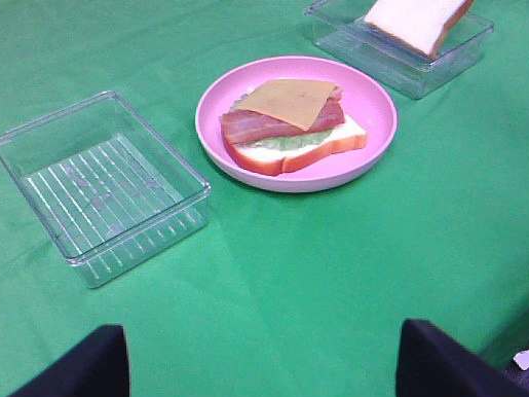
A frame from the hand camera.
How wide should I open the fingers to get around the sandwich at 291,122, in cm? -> About 13.0 cm, judging by the image.
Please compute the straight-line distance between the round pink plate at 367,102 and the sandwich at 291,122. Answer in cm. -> Somewhere around 10.6 cm.
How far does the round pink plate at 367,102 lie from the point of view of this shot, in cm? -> Maybe 56.7 cm.
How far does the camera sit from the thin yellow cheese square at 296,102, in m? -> Somewhere near 0.541 m.
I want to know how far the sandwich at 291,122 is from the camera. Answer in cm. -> Roughly 51.8 cm.
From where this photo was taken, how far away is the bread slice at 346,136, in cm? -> Its depth is about 52.1 cm.
